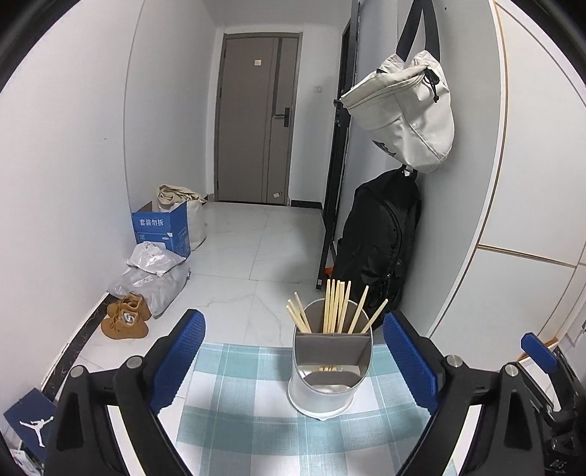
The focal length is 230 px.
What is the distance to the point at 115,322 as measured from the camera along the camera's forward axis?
2.513 feet

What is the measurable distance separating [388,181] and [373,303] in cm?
31.9

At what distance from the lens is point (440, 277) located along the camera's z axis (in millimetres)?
423

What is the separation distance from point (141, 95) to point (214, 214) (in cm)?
140.0

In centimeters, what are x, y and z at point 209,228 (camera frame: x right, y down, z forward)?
(-71.5, -8.3, 192.4)

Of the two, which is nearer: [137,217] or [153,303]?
[153,303]

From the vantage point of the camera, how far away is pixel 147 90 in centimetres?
104.3

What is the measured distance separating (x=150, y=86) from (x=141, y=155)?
1.594 feet

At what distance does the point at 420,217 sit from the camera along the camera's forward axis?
0.529m

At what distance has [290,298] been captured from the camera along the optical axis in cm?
122.4

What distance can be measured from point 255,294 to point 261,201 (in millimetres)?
1612

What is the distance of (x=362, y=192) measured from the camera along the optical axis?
0.604m

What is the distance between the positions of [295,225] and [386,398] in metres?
1.879

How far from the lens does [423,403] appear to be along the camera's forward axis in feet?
0.190

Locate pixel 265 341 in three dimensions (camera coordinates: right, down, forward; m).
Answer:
(-0.122, 0.447, 0.935)

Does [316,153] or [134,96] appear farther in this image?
[316,153]

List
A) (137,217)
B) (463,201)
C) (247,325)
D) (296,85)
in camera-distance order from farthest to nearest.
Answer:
(296,85) → (137,217) → (247,325) → (463,201)

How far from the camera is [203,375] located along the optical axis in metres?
0.349

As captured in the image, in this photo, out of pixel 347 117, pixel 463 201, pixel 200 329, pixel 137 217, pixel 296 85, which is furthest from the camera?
pixel 296 85

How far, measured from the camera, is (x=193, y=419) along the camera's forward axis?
263 mm

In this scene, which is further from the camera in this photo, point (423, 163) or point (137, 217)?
point (137, 217)

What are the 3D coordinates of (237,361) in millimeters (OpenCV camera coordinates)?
(-106, 235, 391)

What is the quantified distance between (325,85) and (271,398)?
8.518ft
